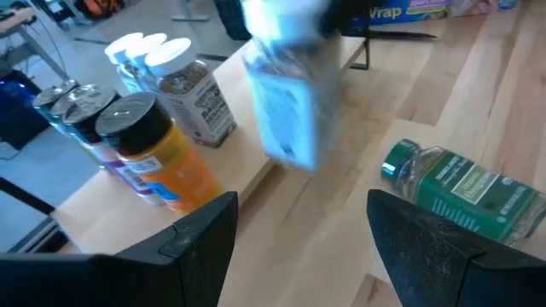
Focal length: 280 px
Q: If the pale-lidded spice jar located at 188,89 and the green-lidded jar located at 491,205 traded places, would the green-lidded jar located at 491,205 end up to the right or left of the pale-lidded spice jar located at 188,89?
A: Left.
Q: To look directly at the black lid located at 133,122, should a person facing the camera head-on turn right or left?
A: Right.
Q: Moving the green-lidded jar located at 491,205 only sideways to close the gap with the black lid, does it go left or right?
A: Left.
Q: Zoomed in at the top of this image and scrolling down, which of the pale-lidded spice jar located at 188,89 or the green-lidded jar located at 491,205 comes into view first?
A: The pale-lidded spice jar.
Q: Suppose a depth sensor read the pale-lidded spice jar located at 188,89 as exactly as far away as the black lid, and the reading for the black lid was accurate. Was the reading for the pale-lidded spice jar located at 188,89 too high or too low?
A: Too low.
Q: If objects were handed over in order from the top of the image to the bottom, which of the green-lidded jar located at 491,205 or the black lid would be handed over last?
A: The green-lidded jar.
